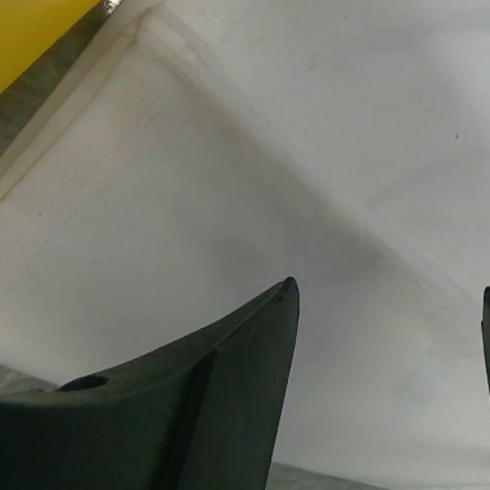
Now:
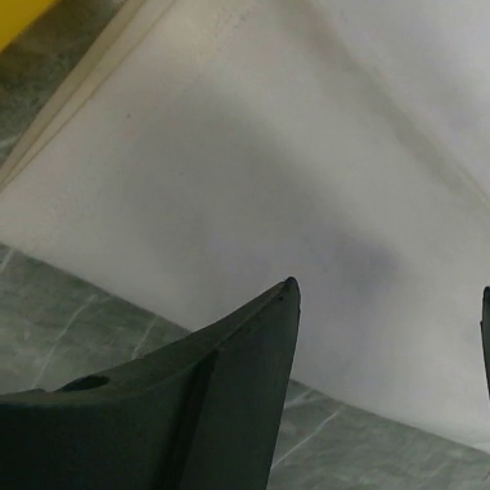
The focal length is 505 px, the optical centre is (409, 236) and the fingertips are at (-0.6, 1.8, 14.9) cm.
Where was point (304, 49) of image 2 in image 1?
[214, 143]
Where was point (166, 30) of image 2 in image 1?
[79, 132]
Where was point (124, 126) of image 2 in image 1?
[38, 221]
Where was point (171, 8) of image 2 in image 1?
[84, 112]
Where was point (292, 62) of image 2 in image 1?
[204, 155]
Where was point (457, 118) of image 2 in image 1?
[376, 193]
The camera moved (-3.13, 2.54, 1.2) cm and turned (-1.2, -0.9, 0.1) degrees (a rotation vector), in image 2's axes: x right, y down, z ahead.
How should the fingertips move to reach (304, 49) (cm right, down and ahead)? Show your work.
Match in image 1: (214, 143)
Lens distortion: small
Corrected for the turn = (214, 143) rotated by (1.2, 0.9, -0.1) degrees = (222, 133)
Shift in y = 133 - 49 = 84 px
Pixels from centre = 133 - 236 = -103 px
Depth = (focal length · move down - pixels from centre · move ahead) / shift = (505 · 2.54 - (-103) · 1.2) / 84 = (1282.7 - (-123.6)) / 84 = 1406.3 / 84 = 16.7 cm
Right of the camera = (x - centre x) · depth / focal length = (304 - 409) · 16.7 / 505 = -3.5 cm
Down from the camera = (y - centre y) · depth / focal length = (49 - 236) · 16.7 / 505 = -6.2 cm
From the fingertips = (right, down, depth) - fingertips = (-3.5, -6.2, 16.7) - (-0.6, 1.8, 14.9) = (-2.9, -8.0, 1.8) cm
Between the fingers? no
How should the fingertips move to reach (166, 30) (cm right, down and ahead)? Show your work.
Match in image 1: (79, 132)
Lens distortion: small
Corrected for the turn = (79, 132) rotated by (1.2, 0.9, -0.1) degrees = (89, 123)
Shift in y = 123 - 30 = 93 px
Pixels from centre = 123 - 236 = -113 px
Depth = (focal length · move down - pixels from centre · move ahead) / shift = (505 · 2.54 - (-113) · 1.2) / 93 = (1282.7 - (-135.6)) / 93 = 1418.3 / 93 = 15.3 cm
Right of the camera = (x - centre x) · depth / focal length = (166 - 409) · 15.3 / 505 = -7.4 cm
Down from the camera = (y - centre y) · depth / focal length = (30 - 236) · 15.3 / 505 = -6.2 cm
From the fingertips = (right, down, depth) - fingertips = (-7.4, -6.2, 15.3) - (-0.6, 1.8, 14.9) = (-6.8, -8.0, 0.4) cm
Between the fingers? no
